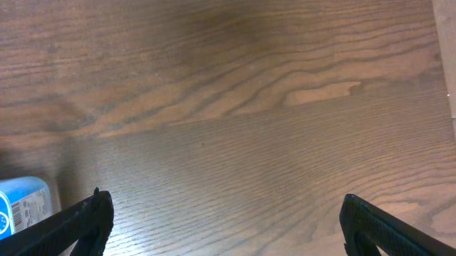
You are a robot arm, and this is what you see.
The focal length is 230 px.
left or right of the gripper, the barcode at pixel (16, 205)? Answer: Left, as far as I can tell.
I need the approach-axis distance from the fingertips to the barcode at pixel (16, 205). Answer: About 0.07 m, forward only.
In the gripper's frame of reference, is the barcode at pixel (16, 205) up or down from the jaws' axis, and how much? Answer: Move 0.07 m down.
